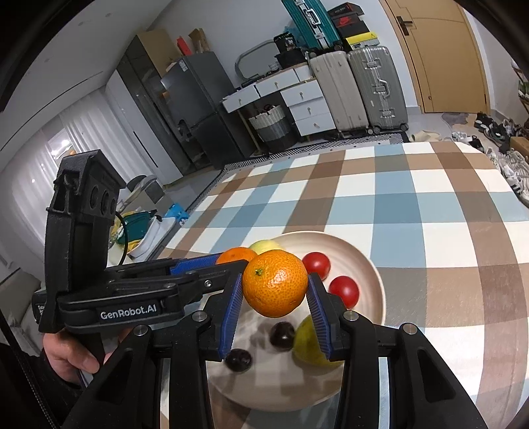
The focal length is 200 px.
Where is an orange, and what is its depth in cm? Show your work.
Location: (274, 277)
Edges: (245, 298), (305, 268)
Apparent size = √((305 - 245)² + (298 - 268)²) = 67 px
Physical size ≈ 3.7 cm
Depth = focal length × physical size / apparent size = 200 × 3.7 / 67 = 11.0 cm
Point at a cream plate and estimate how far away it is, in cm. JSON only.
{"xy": [278, 383], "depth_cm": 14.2}
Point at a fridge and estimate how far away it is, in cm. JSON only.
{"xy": [197, 82], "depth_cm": 157.0}
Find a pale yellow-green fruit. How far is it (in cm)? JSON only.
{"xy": [305, 349], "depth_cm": 12.5}
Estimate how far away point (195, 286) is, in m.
0.120
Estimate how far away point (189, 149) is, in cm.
253.0
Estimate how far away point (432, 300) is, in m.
0.137
